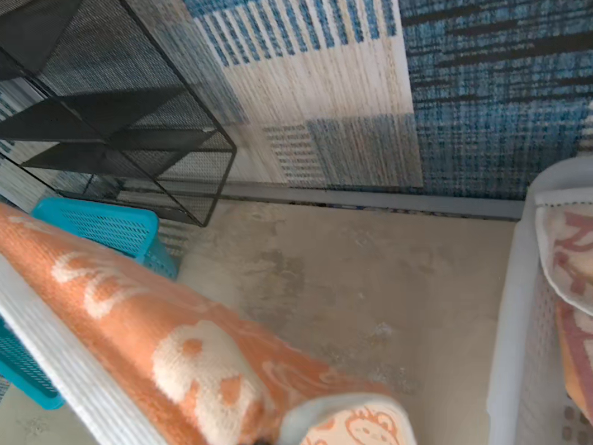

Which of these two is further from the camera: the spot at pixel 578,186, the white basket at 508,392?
the spot at pixel 578,186
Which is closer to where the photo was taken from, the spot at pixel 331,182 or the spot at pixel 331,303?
the spot at pixel 331,303
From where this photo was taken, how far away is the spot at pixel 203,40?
45.3 centimeters
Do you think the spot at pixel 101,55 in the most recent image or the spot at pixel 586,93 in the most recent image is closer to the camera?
the spot at pixel 586,93 in the most recent image
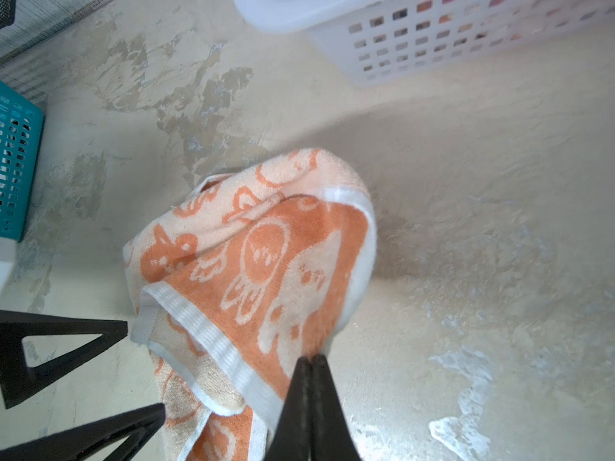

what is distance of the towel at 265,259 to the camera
17.3 centimeters
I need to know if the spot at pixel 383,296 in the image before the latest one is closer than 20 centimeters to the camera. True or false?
false
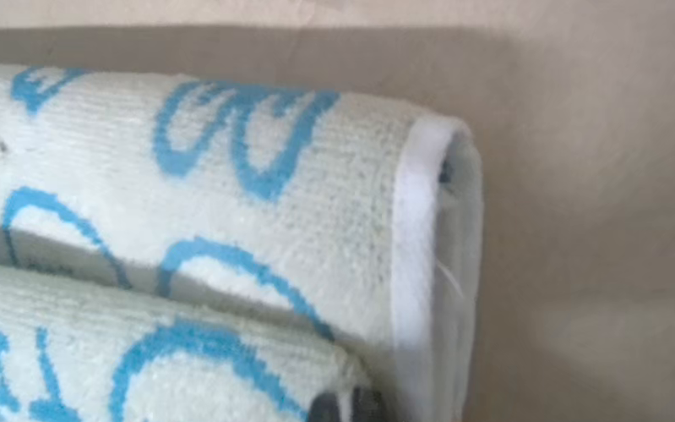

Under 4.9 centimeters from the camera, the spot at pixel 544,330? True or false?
false
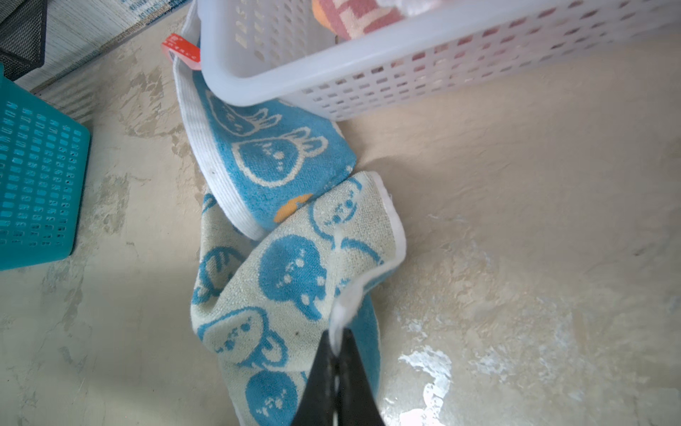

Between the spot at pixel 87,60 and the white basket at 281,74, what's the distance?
57.3 centimeters
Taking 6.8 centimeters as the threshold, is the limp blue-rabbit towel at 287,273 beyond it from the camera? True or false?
true
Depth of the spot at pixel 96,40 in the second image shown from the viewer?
37.8 centimeters
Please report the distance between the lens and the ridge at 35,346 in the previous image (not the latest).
13.3 centimeters
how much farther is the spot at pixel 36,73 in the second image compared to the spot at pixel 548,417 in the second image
29.7 centimeters
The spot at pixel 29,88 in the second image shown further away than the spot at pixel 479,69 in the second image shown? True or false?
true
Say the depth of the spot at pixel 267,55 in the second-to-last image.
12.9 centimeters
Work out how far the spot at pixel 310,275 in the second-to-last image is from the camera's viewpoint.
10.2 centimeters
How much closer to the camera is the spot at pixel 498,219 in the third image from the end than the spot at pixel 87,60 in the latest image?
28.1 centimeters
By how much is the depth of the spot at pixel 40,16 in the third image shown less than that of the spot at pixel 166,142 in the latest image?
14.6 centimeters
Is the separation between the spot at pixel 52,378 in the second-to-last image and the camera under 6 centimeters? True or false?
false
